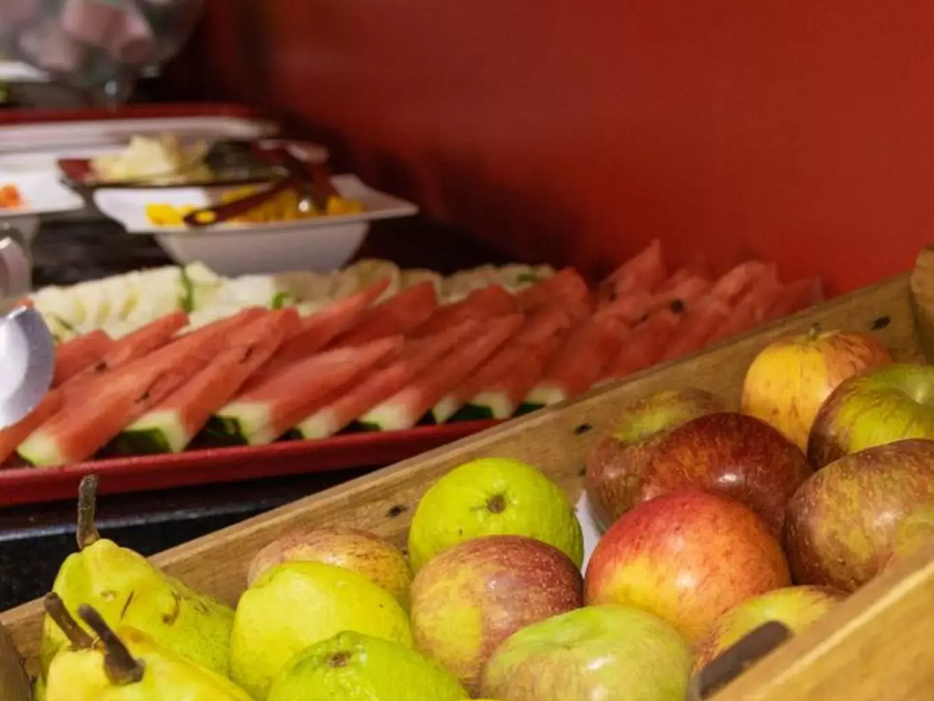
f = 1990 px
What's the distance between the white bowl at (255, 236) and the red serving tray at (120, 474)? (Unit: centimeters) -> 46.3cm
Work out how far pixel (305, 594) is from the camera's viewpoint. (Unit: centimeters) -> 70.5cm
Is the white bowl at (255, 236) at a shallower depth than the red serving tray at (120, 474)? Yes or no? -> no
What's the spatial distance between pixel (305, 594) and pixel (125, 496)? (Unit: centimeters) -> 38.0cm
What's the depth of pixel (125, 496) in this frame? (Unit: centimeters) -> 104.4cm
